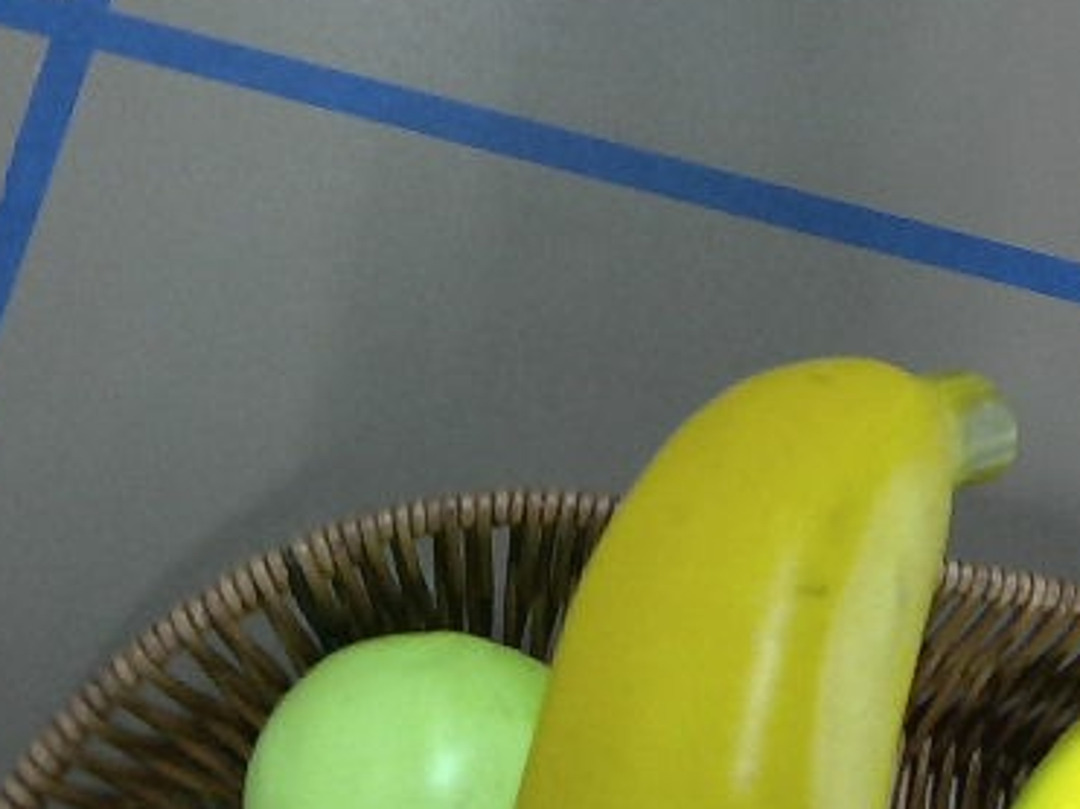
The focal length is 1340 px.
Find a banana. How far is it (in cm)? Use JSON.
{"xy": [717, 743], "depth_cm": 13.6}
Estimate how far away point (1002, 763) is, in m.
0.280
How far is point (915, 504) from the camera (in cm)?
15.9
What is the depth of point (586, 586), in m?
0.161
